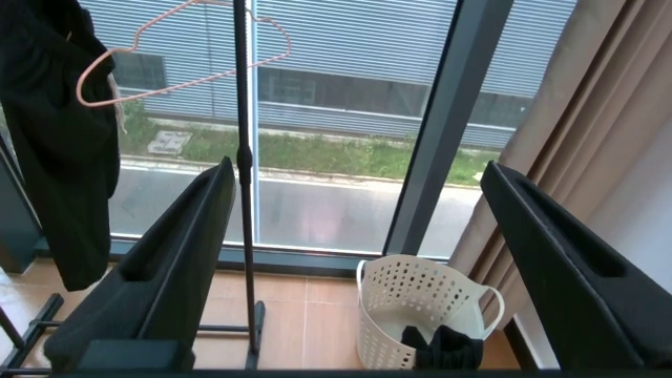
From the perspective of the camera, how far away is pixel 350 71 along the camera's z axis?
0.954 m

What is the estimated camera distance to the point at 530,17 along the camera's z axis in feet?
2.647

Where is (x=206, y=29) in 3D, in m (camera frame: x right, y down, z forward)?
(-0.324, -0.398, 0.846)

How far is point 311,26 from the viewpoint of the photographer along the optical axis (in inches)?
34.21

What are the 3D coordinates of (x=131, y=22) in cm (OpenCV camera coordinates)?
(-49.6, -40.4, 81.8)

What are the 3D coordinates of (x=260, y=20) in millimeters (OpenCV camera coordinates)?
(-186, -419, 842)

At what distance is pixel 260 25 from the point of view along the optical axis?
0.856 meters

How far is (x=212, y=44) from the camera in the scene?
2.847ft

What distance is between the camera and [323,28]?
0.876 metres

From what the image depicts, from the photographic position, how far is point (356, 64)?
0.946 meters

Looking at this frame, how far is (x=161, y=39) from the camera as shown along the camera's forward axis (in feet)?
2.778

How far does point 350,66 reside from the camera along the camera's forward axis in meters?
0.947
